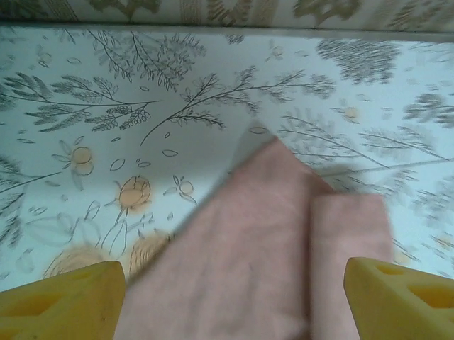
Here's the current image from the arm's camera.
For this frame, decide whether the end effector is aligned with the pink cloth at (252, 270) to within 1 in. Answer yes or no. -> no
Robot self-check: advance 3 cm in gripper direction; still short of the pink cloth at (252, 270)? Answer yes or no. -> yes
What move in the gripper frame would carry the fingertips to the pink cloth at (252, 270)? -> right by 0.5 in / down by 1.9 in / forward by 1.9 in
